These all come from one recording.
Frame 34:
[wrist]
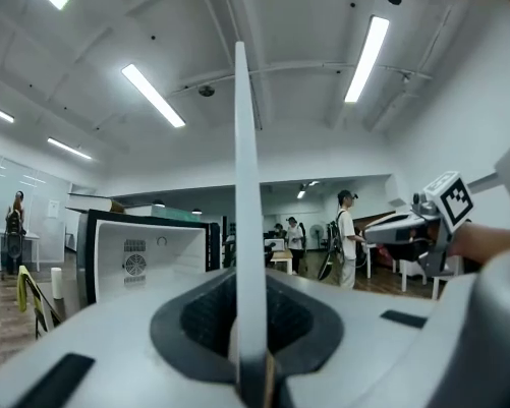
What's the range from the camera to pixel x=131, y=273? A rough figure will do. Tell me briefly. Somewhere near 0.5 metres.
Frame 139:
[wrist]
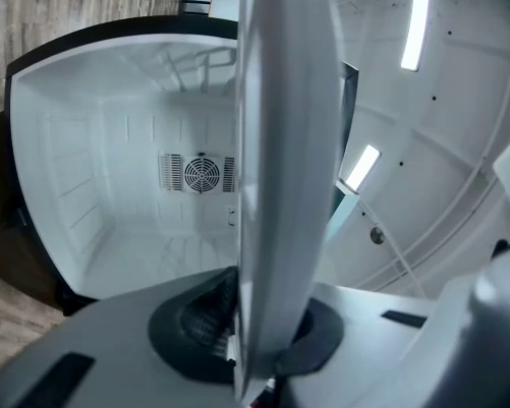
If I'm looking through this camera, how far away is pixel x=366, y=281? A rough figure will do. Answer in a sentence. I'd estimate 2.0 metres.
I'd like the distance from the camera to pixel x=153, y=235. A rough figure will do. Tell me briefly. Depth: 0.4 metres.
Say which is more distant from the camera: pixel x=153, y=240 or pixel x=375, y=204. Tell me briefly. Pixel x=375, y=204, by depth.
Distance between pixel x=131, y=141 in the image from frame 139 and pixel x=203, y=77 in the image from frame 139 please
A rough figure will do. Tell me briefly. Around 0.2 metres, point to point.
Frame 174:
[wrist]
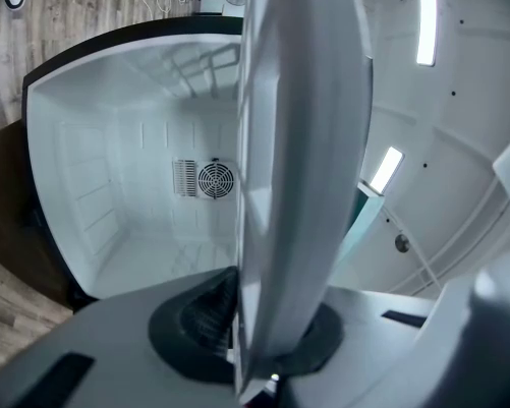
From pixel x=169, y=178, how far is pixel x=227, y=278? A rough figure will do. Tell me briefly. Approximately 0.3 metres.
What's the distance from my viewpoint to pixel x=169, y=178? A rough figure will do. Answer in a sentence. Pixel x=169, y=178 sits about 0.3 metres away.
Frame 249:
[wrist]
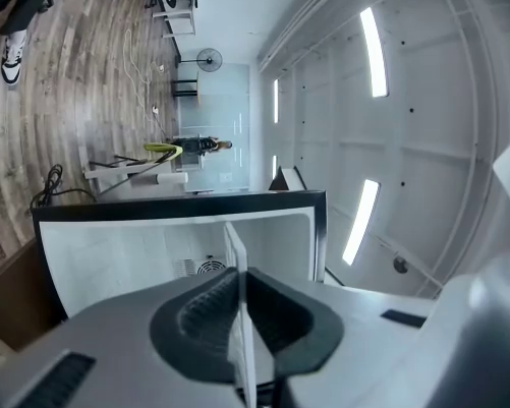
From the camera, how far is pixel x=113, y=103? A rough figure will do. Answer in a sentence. I'd say 1.1 metres.
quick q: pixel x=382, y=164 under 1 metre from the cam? no
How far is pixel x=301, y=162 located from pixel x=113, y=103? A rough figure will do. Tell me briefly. 4.5 metres or so.
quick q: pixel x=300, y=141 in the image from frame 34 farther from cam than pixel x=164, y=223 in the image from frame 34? yes
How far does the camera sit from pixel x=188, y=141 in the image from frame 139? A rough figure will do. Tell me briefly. Around 0.3 metres.
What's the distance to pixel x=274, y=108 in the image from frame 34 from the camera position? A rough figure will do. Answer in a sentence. I'd say 2.7 metres.
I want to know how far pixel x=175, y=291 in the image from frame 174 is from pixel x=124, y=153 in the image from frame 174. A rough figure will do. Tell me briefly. Roughly 0.4 metres in a straight line.
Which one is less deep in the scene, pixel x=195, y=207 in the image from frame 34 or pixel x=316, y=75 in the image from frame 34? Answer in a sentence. The closer one is pixel x=316, y=75 in the image from frame 34.
